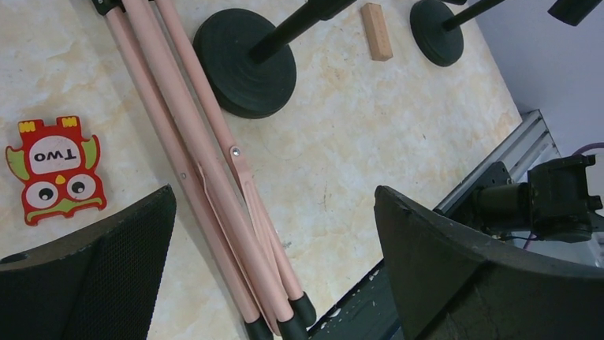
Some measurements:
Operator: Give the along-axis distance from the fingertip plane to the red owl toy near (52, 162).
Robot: 59mm along the approach axis.
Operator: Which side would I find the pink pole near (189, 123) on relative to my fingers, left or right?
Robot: The pink pole near (189, 123)? left.
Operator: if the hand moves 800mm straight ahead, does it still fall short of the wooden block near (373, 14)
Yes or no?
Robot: no
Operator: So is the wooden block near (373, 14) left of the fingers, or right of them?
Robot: Right for the wooden block near (373, 14).
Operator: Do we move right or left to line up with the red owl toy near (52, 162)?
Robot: Left, judging by the image.
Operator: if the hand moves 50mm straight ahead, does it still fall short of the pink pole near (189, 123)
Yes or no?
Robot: yes
